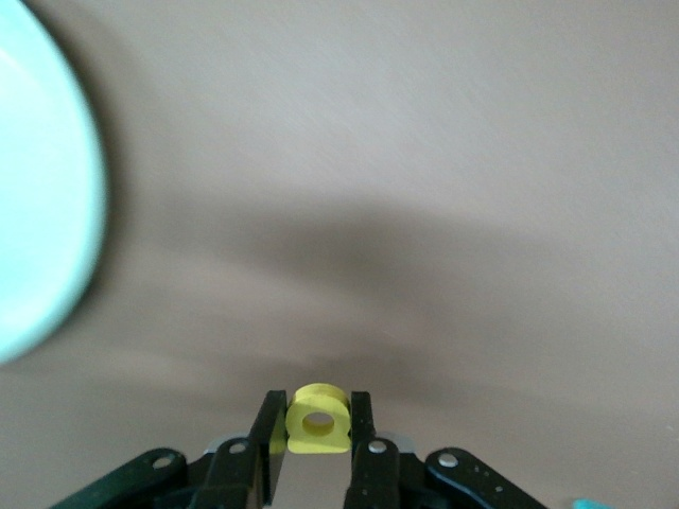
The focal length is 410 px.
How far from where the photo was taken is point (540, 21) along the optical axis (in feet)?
0.58

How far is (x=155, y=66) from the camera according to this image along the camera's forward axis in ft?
0.61

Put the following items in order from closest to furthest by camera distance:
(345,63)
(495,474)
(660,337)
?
1. (495,474)
2. (345,63)
3. (660,337)

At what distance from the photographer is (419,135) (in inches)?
7.47

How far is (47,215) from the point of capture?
0.19m

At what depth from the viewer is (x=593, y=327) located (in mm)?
207

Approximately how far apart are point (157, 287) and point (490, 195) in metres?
0.17

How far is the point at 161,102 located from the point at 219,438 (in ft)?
0.55

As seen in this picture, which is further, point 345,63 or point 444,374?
point 444,374

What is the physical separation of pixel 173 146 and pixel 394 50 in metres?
0.11

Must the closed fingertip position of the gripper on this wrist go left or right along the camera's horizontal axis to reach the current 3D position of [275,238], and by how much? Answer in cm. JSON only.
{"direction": "left", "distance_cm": 2.3}

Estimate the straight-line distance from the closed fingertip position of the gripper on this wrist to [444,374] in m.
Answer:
0.08

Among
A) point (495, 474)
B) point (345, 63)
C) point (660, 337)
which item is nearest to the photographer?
point (495, 474)

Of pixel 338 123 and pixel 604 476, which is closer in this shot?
pixel 338 123

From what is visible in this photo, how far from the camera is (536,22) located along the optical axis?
179mm

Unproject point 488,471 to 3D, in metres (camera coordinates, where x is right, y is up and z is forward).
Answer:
(0.037, -0.054, 0.104)

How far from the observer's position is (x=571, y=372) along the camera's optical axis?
0.21 meters

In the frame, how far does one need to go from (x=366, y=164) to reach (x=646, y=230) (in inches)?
5.46

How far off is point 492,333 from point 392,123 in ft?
0.38

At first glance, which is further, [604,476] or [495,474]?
[604,476]

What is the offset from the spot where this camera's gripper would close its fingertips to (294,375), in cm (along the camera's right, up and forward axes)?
(-1.5, 0.1, 5.2)

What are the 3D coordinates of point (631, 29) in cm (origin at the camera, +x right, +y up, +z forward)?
(12.6, 10.1, 17.9)

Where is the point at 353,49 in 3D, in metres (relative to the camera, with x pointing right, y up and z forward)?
(0.005, 0.094, 0.183)

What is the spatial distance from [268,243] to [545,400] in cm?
16.6

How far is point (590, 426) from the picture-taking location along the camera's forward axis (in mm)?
218

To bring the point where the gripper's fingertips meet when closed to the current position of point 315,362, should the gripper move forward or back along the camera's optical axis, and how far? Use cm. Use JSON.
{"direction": "forward", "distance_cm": 5.0}

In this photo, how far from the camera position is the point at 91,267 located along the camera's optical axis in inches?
8.00
